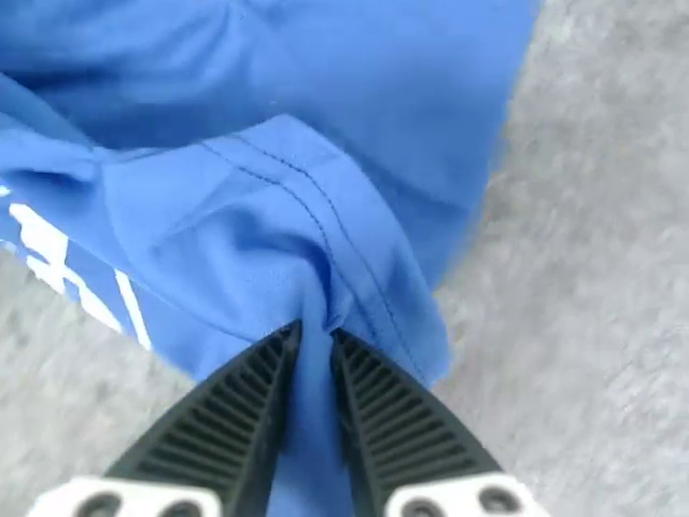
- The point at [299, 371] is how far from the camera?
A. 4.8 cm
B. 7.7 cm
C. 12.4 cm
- C. 12.4 cm
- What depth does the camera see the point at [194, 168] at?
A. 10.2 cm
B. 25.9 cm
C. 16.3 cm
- C. 16.3 cm
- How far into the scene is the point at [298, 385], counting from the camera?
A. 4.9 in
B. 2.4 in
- A. 4.9 in
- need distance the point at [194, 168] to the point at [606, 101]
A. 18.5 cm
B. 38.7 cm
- A. 18.5 cm
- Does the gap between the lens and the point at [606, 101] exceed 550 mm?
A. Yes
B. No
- B. No
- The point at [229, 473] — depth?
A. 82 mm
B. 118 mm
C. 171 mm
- A. 82 mm
